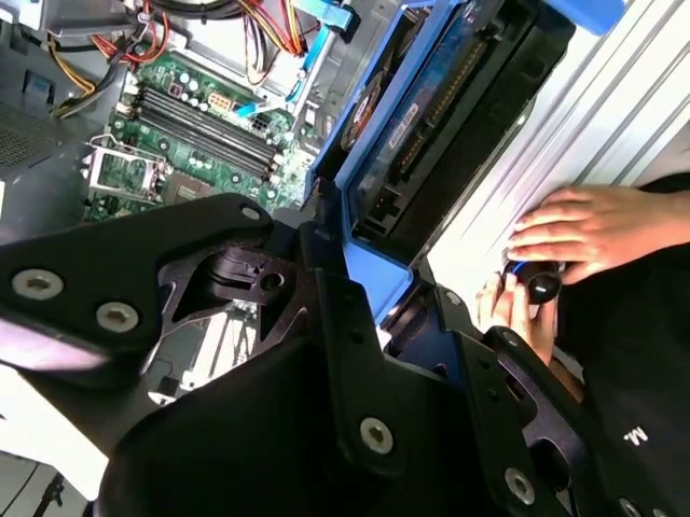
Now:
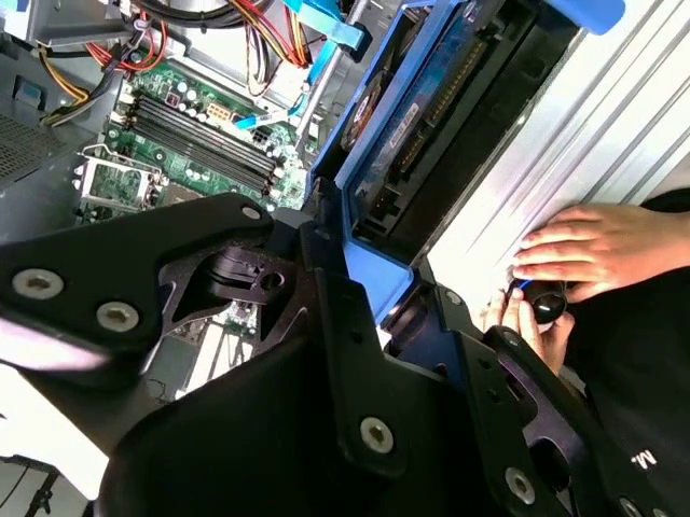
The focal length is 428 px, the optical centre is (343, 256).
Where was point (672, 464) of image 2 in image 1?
[664, 440]
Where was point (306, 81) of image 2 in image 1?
[302, 68]
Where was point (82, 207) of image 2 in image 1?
[90, 196]
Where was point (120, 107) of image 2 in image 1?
[125, 98]
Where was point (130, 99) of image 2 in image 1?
[135, 90]
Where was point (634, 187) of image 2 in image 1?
[625, 168]
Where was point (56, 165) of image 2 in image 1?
[66, 153]
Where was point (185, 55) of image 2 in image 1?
[187, 47]
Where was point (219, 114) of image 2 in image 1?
[220, 103]
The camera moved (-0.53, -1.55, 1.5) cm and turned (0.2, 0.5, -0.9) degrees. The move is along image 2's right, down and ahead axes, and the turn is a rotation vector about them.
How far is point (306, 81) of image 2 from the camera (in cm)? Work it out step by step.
Match in image 1: (302, 68)
Lens distortion: small
With the camera's turn undone = (302, 68) rotated by (-0.2, -0.5, 0.9) degrees = (301, 69)
Parallax in y = 69 - 81 = -12 px
Pixels from centre = 69 - 256 = -187 px
Depth = (focal length * move down - pixels from centre * move ahead) / parallax = (428 * (-1.55) - (-187) * 1.5) / (-12) = (-663.4 - (-280.5)) / (-12) = -382.9 / (-12) = 31.9 cm
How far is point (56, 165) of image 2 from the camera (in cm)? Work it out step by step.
Match in image 1: (66, 153)
Lens distortion: small
With the camera's turn undone = (66, 153) rotated by (-0.2, -0.5, 0.9) degrees = (63, 150)
Parallax in y = 150 - 165 = -15 px
Pixels from centre = 150 - 256 = -106 px
Depth = (focal length * move down - pixels from centre * move ahead) / parallax = (428 * (-1.55) - (-106) * 1.5) / (-15) = (-663.4 - (-159)) / (-15) = -504.4 / (-15) = 33.6 cm
